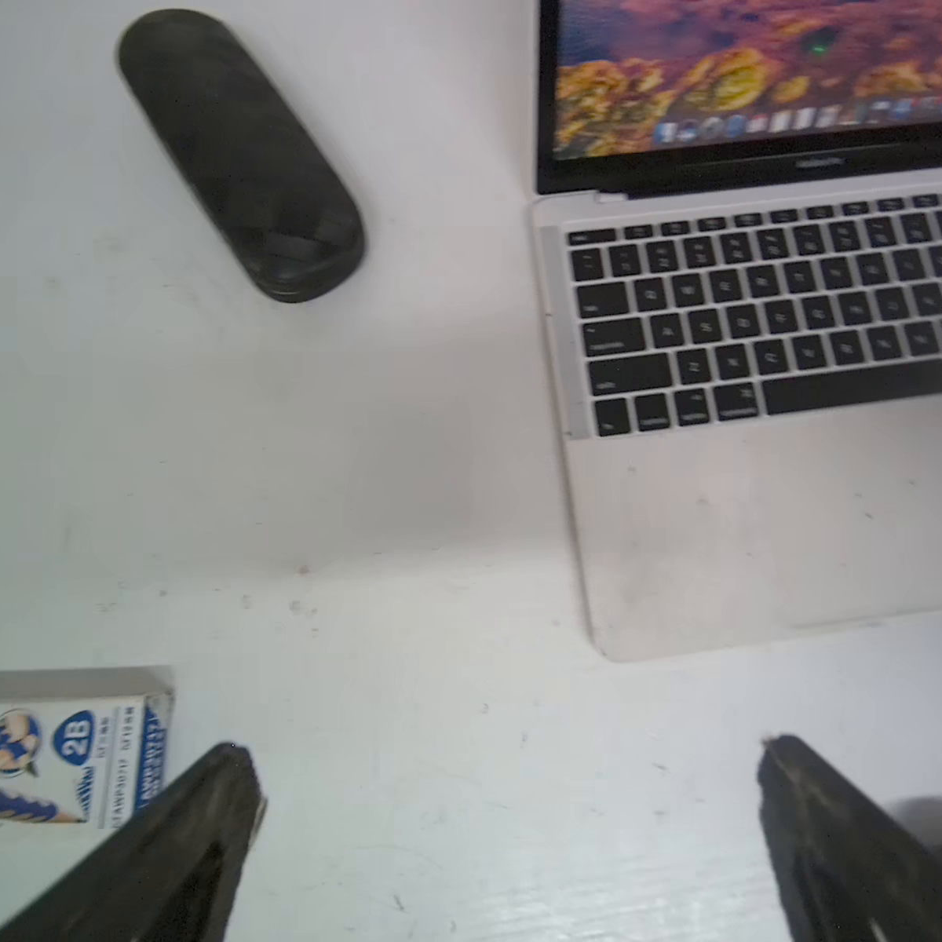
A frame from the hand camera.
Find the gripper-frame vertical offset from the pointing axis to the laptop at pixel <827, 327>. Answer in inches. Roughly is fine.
1 inch up
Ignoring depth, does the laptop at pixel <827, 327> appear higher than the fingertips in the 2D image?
yes
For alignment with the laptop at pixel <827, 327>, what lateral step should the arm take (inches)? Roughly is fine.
6 inches right
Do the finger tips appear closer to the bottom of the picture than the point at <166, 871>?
no
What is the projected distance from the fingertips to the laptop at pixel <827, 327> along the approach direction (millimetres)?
197 millimetres
